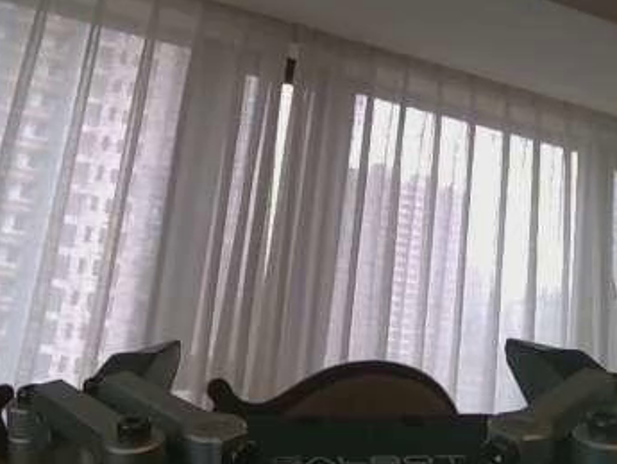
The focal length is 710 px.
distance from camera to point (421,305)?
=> 2852 millimeters.
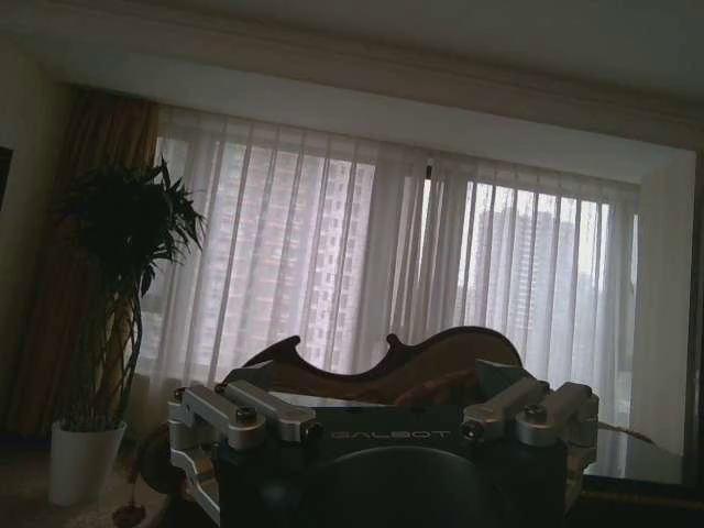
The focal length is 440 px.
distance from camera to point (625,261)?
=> 3305 millimeters.
